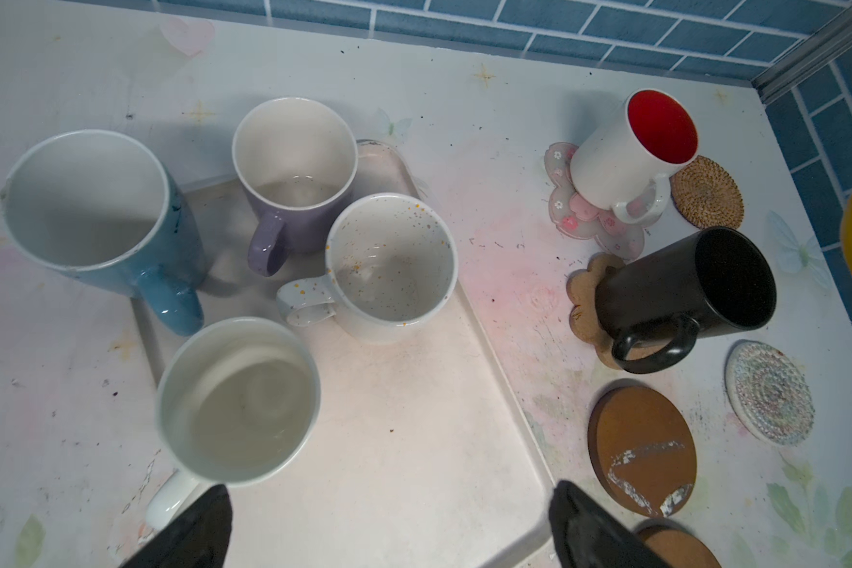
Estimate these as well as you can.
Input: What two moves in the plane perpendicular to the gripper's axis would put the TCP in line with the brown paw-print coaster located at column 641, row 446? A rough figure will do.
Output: right by 9 inches, down by 7 inches
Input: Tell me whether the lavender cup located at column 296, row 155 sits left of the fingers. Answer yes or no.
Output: yes
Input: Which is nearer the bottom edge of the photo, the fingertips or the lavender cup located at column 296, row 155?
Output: the fingertips
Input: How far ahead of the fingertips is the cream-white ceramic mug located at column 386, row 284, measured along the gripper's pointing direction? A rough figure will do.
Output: 9 inches
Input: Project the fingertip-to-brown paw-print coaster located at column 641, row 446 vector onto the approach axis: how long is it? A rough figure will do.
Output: 6 inches
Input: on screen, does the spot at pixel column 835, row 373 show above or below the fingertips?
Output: above
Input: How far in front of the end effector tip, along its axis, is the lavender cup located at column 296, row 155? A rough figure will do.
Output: 10 inches
